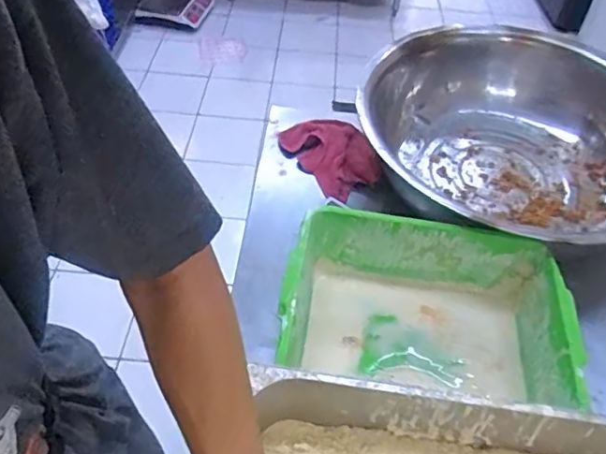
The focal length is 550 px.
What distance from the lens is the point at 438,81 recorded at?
1112 millimetres

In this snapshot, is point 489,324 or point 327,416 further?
point 489,324

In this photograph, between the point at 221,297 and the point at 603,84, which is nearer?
the point at 221,297

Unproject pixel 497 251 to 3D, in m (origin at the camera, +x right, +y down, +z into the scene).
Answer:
(0.276, 0.035, 0.784)

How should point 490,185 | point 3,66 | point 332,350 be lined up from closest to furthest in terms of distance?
point 3,66
point 332,350
point 490,185

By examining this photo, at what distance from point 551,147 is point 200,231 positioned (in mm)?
971

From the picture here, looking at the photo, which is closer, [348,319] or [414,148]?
[348,319]

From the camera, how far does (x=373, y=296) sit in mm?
839

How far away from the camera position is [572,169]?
1083 mm

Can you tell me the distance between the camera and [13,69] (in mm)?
241

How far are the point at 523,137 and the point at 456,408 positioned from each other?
732 millimetres

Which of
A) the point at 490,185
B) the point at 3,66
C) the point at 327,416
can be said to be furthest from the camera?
the point at 490,185

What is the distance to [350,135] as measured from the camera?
1072 millimetres

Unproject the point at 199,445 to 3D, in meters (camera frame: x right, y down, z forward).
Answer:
(-0.082, 0.172, 0.436)

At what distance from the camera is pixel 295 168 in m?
1.049

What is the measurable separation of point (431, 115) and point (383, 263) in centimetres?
44.9

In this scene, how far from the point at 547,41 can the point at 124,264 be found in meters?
1.067

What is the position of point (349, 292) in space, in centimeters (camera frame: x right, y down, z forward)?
(7.2, 10.0, 84.2)

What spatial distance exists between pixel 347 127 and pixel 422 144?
0.157m

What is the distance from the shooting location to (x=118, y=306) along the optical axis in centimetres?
86.0

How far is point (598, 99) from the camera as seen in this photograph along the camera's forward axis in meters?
1.044

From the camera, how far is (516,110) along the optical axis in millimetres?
1167

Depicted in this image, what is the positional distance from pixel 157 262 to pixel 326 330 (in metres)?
0.448
